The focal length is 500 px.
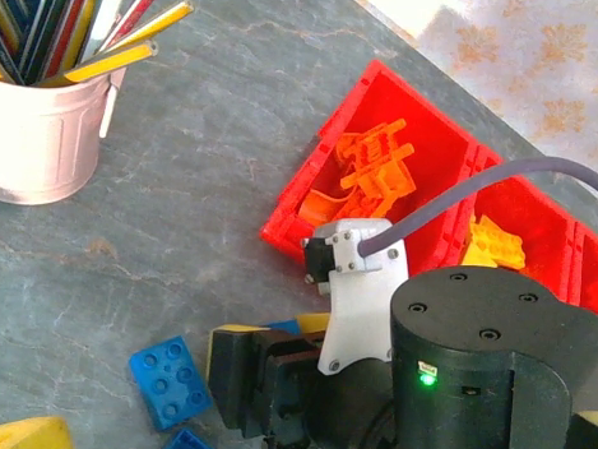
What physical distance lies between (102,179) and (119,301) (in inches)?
3.61

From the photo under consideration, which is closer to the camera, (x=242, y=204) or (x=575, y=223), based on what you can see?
(x=242, y=204)

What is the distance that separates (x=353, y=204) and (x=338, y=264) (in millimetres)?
172

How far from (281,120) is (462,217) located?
18.3cm

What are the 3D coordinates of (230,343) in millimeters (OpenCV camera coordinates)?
(-38, 66, 273)

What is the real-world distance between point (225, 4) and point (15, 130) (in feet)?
0.970

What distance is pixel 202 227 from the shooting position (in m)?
0.376

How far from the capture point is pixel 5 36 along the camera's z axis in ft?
0.928

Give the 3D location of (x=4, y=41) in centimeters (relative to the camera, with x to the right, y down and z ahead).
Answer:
(-16.2, -10.1, 28.4)

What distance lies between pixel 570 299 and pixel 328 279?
0.851ft

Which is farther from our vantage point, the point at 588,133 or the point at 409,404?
the point at 588,133

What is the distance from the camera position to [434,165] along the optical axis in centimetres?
46.3

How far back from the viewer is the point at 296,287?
388mm

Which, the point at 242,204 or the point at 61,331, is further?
the point at 242,204

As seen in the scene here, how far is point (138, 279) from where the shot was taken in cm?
33.7

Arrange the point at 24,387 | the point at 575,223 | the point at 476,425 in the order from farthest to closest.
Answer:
the point at 575,223, the point at 24,387, the point at 476,425

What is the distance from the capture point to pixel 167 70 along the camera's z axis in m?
0.430

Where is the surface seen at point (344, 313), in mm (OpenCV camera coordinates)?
(22, 43, 242)

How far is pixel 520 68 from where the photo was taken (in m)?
0.608

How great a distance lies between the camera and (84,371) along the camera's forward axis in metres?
0.297

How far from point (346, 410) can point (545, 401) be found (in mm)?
111

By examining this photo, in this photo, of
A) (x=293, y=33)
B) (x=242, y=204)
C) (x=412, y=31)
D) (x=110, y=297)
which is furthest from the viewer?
(x=412, y=31)

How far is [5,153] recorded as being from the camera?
280 millimetres
